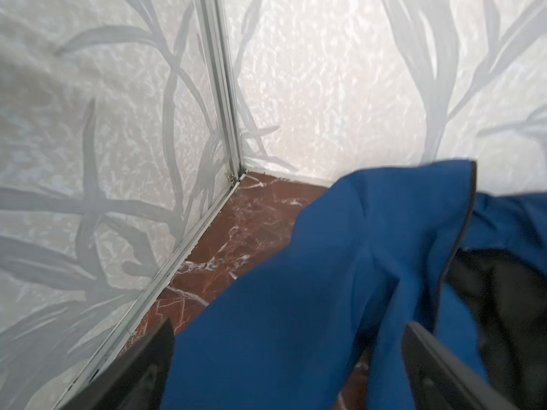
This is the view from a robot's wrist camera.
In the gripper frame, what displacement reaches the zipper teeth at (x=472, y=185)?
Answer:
28.1 cm to the right, then 6.8 cm down, then 27.4 cm forward
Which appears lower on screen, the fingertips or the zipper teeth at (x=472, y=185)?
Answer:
the fingertips
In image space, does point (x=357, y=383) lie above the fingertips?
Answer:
no
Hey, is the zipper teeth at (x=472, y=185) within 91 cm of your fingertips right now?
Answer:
yes
